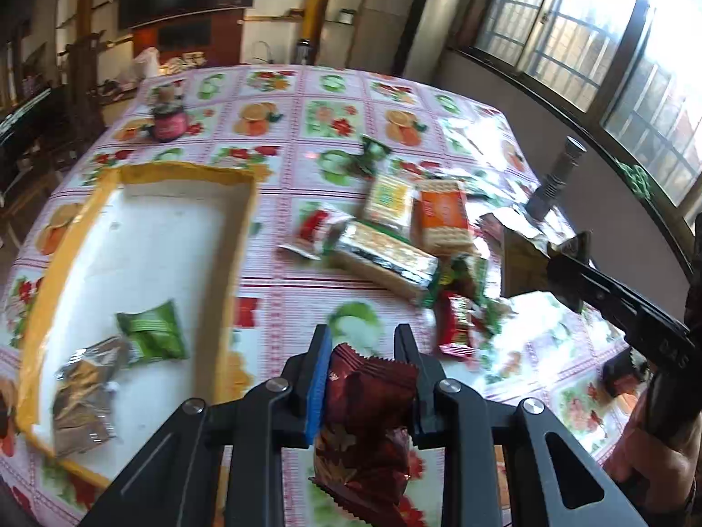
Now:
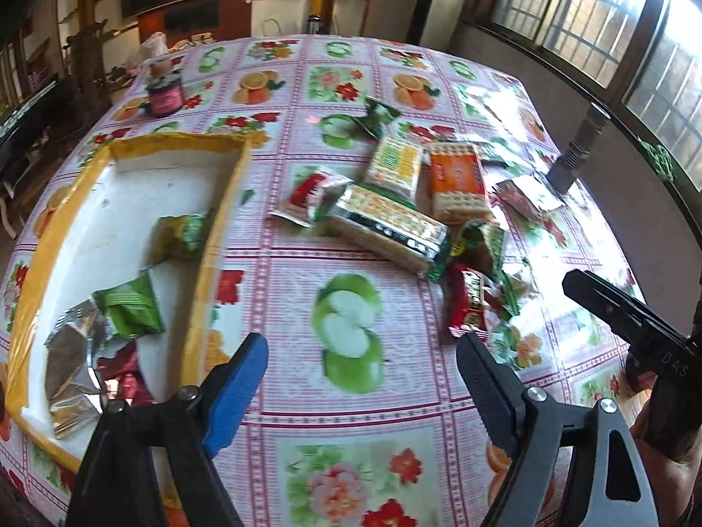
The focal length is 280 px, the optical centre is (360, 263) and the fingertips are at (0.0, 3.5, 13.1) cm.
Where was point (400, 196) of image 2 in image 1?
[395, 232]
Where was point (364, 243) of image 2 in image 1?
[366, 274]
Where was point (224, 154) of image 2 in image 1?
[232, 187]
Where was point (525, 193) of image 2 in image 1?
[505, 224]
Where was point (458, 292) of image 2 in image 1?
[448, 315]
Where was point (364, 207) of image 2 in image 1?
[366, 242]
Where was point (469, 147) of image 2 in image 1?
[455, 184]
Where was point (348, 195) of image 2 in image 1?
[351, 231]
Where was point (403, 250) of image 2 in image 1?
[401, 280]
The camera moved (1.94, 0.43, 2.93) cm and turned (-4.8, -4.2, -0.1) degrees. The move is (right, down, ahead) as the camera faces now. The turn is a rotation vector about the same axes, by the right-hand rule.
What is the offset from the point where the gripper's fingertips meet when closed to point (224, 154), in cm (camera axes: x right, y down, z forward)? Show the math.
In image 1: (232, 187)
Lens distortion: too large to triangulate
Depth by eye ≈ 23.2 cm
Right of the camera ≈ -13.2 cm
Down from the camera ≈ -10.5 cm
Offset = (right, down, depth) − fingertips = (-13.2, -10.5, 23.2) − (0.0, 3.5, 13.1) = (-13.2, -14.0, 10.1) cm
Is that point where the fingertips would close? no
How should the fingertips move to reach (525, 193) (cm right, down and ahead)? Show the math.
In image 1: (505, 224)
Lens distortion: too large to triangulate
Depth by eye ≈ 27.3 cm
Right of the camera ≈ 18.8 cm
Down from the camera ≈ -8.0 cm
Offset = (right, down, depth) − fingertips = (18.8, -8.0, 27.3) − (0.0, 3.5, 13.1) = (18.8, -11.5, 14.2) cm
Is that point where the fingertips would close? no
